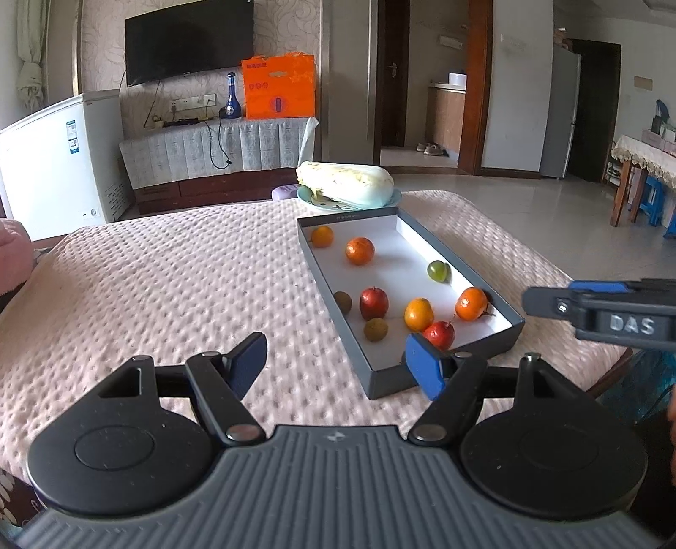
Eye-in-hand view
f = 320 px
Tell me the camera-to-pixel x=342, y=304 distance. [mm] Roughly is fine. approx. 340 millimeters
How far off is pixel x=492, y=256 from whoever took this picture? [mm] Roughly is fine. approx. 468 millimeters
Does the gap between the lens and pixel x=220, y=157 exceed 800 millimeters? yes
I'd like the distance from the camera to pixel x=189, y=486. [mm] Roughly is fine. approx. 41 millimeters
